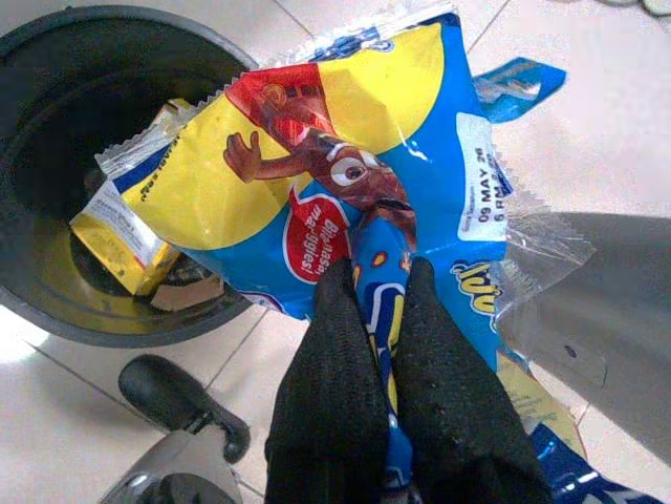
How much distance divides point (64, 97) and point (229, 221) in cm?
35.5

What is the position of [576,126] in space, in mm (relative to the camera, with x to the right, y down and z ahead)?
(429, -224, 749)

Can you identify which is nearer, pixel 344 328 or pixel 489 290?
pixel 344 328

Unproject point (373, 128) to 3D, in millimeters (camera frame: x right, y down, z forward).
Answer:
(9, -28, 98)

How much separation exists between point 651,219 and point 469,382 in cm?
16.6

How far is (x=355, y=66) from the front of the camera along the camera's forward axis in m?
0.10

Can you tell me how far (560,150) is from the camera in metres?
0.73

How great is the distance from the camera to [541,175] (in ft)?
2.37

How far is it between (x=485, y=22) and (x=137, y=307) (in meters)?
0.68

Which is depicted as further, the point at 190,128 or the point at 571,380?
the point at 571,380

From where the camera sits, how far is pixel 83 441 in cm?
51.9

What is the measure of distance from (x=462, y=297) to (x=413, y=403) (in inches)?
1.94

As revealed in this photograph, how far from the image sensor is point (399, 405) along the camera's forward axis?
6.3 cm

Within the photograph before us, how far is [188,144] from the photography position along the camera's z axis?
98 mm

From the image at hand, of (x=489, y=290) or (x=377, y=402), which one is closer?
(x=377, y=402)

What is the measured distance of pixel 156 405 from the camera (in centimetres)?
51.4

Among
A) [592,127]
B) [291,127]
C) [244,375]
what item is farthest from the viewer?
[592,127]

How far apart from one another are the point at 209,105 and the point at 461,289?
77mm

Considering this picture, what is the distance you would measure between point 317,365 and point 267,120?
0.06 metres

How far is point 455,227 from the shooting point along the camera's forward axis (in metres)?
0.11

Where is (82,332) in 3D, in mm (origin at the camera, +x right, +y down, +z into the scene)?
(-175, 56, 293)

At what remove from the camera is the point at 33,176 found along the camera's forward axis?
0.39 m

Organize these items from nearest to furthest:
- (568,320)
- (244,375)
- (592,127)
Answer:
1. (568,320)
2. (244,375)
3. (592,127)
